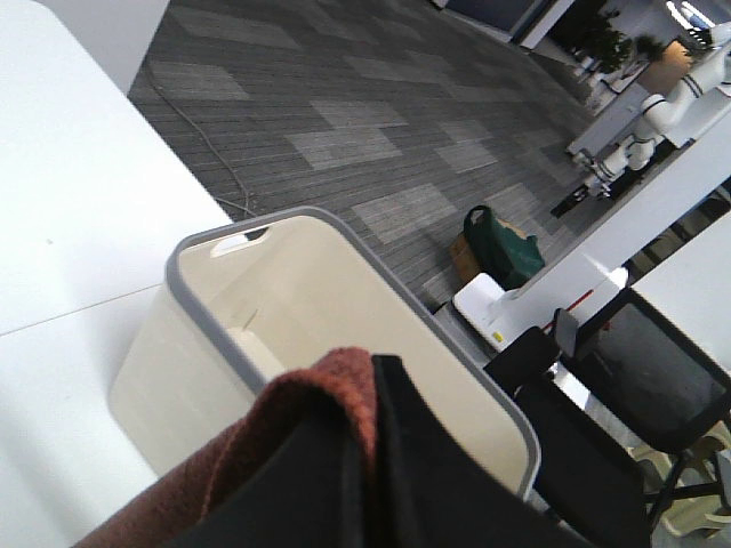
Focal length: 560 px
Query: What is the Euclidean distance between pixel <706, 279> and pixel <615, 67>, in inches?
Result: 200.0 in
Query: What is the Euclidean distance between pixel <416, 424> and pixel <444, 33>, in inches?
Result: 278.3 in
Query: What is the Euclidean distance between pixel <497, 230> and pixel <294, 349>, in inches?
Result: 81.3 in
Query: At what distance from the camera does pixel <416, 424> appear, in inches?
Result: 3.5 in
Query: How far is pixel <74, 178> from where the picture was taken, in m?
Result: 0.755 m
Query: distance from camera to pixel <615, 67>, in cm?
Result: 682.0 cm
